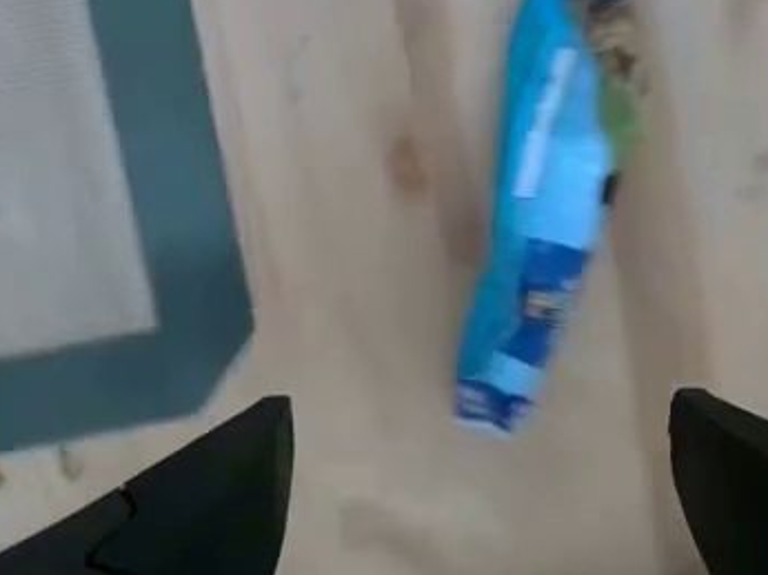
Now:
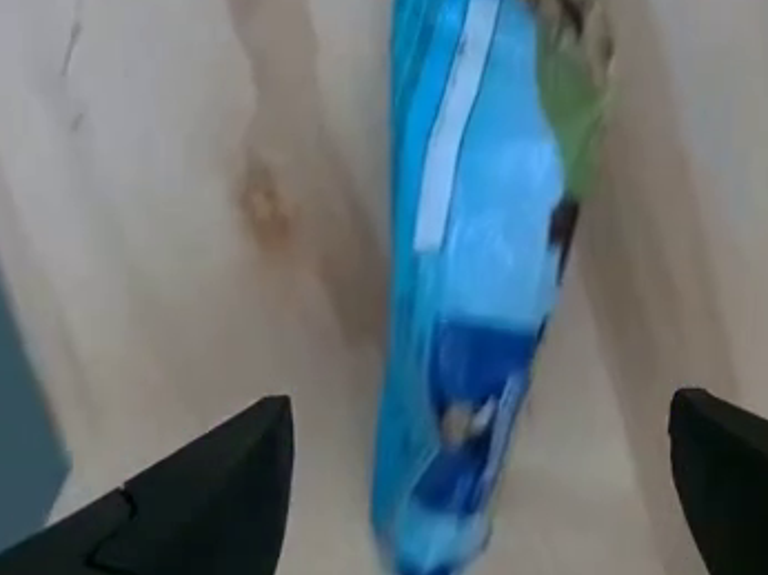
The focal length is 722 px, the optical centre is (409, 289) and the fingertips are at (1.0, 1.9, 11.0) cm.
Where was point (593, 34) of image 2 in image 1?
[636, 79]
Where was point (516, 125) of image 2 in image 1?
[580, 129]
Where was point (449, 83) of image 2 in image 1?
[541, 98]
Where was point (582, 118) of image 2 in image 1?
[624, 130]
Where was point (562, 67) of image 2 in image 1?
[613, 97]
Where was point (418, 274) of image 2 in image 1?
[515, 212]
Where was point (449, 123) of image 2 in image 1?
[539, 123]
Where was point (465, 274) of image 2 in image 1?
[544, 214]
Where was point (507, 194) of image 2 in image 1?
[571, 171]
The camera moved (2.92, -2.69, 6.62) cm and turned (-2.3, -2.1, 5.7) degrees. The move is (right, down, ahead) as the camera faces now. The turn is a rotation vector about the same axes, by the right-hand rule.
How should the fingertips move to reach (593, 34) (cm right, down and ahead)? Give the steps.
Match in image 1: (636, 79)
Lens distortion: small
Corrected for the turn = (636, 79) rotated by (2.3, 2.1, -5.7) degrees = (645, 21)
Parallax in x = 645 - 593 = 52 px
Pixels from centre = 645 - 409 = 236 px
Depth = (focal length · move right - pixels from centre · move ahead) / parallax = (722 · 2.92 - 236 · 6.62) / 52 = (2108.24 - 1562.32) / 52 = 545.92 / 52 = 10.5 cm
Right of the camera = (x - centre x) · depth / focal length = (593 - 409) · 10.5 / 722 = 2.7 cm
Down from the camera = (y - centre y) · depth / focal length = (34 - 289) · 10.5 / 722 = -3.7 cm
From the fingertips = (right, down, depth) - fingertips = (2.7, -3.7, 10.5) - (1.0, 1.9, 11.0) = (1.7, -5.6, -0.5) cm
Is that point where the fingertips would close? no
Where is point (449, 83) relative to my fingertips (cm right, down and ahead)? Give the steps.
Match in image 1: (541, 98)
Lens distortion: small
Corrected for the turn = (541, 98) rotated by (2.3, 2.1, -5.7) degrees = (549, 51)
Parallax in x = 549 - 449 = 100 px
Pixels from centre = 549 - 409 = 140 px
Depth = (focal length · move right - pixels from centre · move ahead) / parallax = (722 · 2.92 - 140 · 6.62) / 100 = (2108.24 - 926.8) / 100 = 1181.44 / 100 = 11.8 cm
Right of the camera = (x - centre x) · depth / focal length = (449 - 409) · 11.8 / 722 = 0.7 cm
Down from the camera = (y - centre y) · depth / focal length = (83 - 289) · 11.8 / 722 = -3.4 cm
From the fingertips = (right, down, depth) - fingertips = (0.7, -3.4, 11.8) - (1.0, 1.9, 11.0) = (-0.3, -5.3, 0.8) cm
Is that point where the fingertips would close? no
